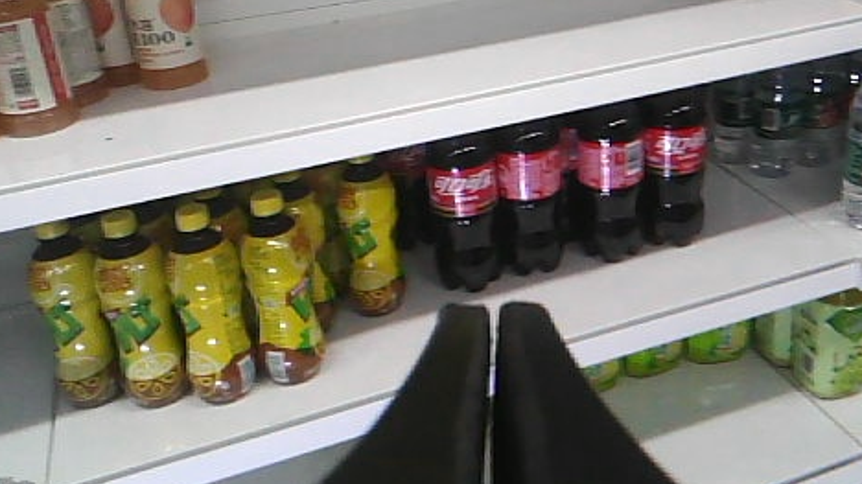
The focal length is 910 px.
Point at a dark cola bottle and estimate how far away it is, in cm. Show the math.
Pixel: (461, 162)
Endpoints: (434, 216), (494, 210)
Span in pixels = √((494 − 434)² + (216 − 210)²) = 60 px
True span ≈ 6.8 cm
Distance = focal length × true span ÷ span in pixels = 910 × 6.8 ÷ 60 = 103.1 cm
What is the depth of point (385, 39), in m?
1.000
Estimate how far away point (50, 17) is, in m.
0.802
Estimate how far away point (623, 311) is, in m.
1.006
